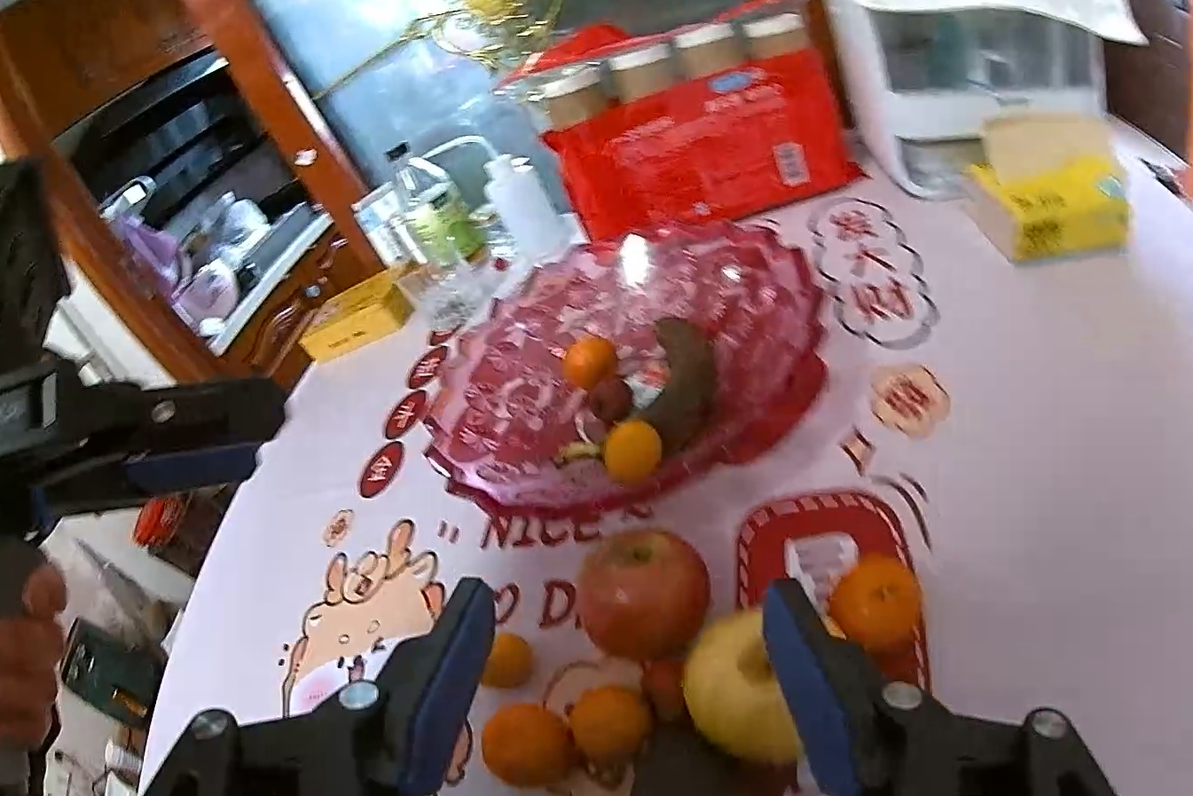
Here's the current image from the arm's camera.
Determine the physical width of the red apple at pixel column 643, row 586. Tell me briefly. Close to 0.063 meters.
Quick one: depth of the yellow apple at pixel column 737, row 705? Tell me briefly. 0.187 meters, roughly.
